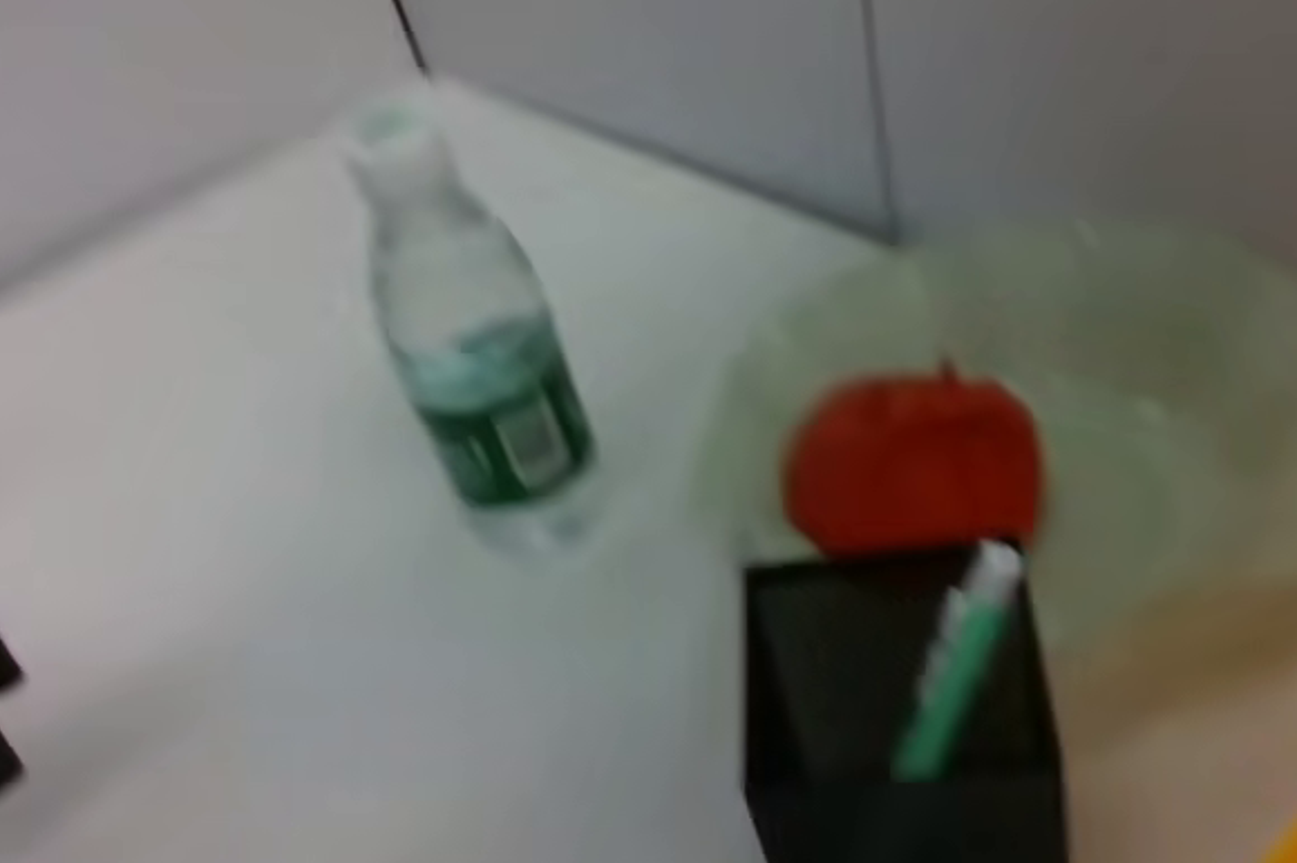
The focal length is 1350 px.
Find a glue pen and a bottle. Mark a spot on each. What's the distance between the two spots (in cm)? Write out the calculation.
Glue pen: at (976, 607), depth ~ 33.5 cm
Bottle: at (468, 327), depth ~ 46.4 cm
Offset across the image ~ 16.8 cm
Depth offset = 46.4 - 33.5 = 12.9 cm
Distance = sqrt(offset across the image**2 + depth offset**2) = sqrt(16.8**2 + 12.9**2) = 21.2 cm
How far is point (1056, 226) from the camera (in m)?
0.532
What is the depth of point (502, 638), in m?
0.505
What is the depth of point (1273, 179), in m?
0.471
